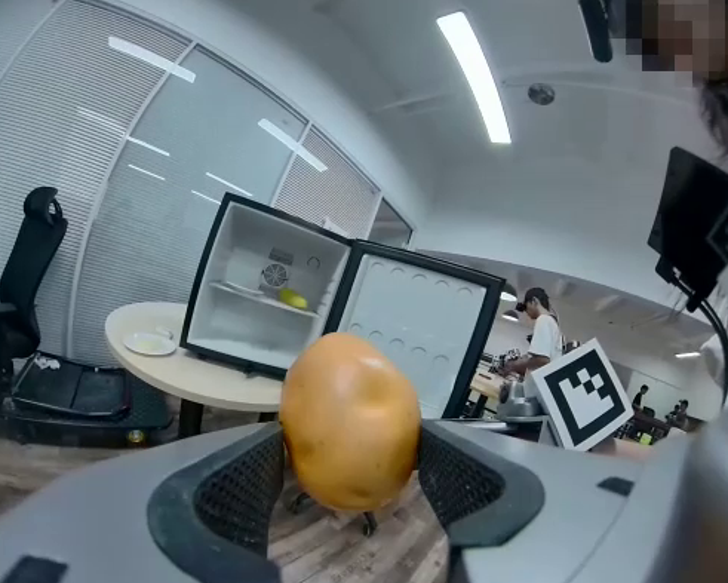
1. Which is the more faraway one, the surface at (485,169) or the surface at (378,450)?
surface at (485,169)
